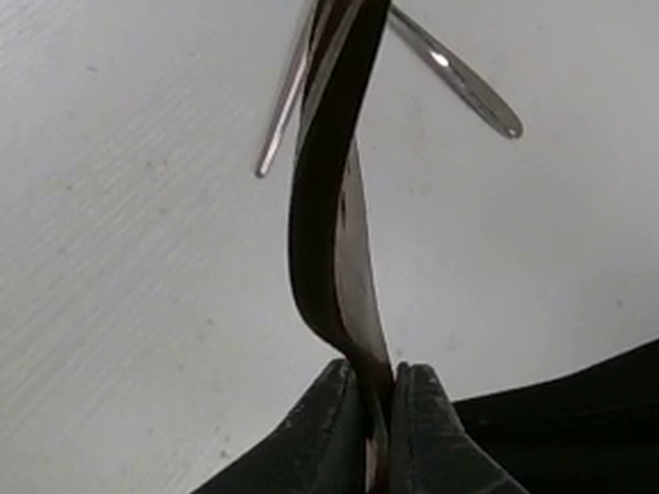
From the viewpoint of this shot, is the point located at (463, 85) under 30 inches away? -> yes
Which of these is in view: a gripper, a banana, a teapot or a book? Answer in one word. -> Gripper
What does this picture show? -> A gripper's dark jaws hold a long, curved strip-like object above a pale surface, with slender metallic pieces visible near the top.
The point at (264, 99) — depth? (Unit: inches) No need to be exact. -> 16 inches.
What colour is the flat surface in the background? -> White or light grey
